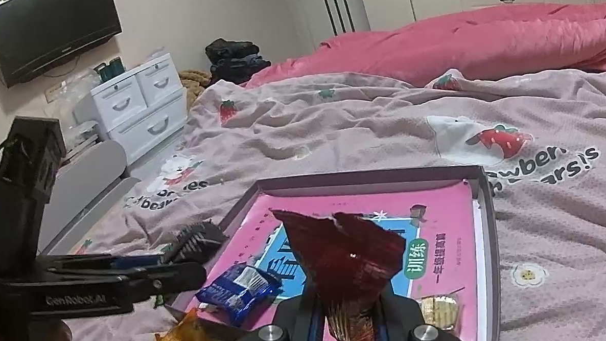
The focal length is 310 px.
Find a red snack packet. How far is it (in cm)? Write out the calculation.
Pixel: (348, 257)
Endpoints: (314, 284), (403, 240)
Size in the image = sqrt((403 - 314)**2 + (284 - 240)**2) = 99 px
Physical size ~ 2.9 cm
Depth = focal length * physical size / size in the image = 310 * 2.9 / 99 = 9.1 cm
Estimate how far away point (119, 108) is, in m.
1.145
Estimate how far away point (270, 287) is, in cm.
27.8
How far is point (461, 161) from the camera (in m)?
0.386
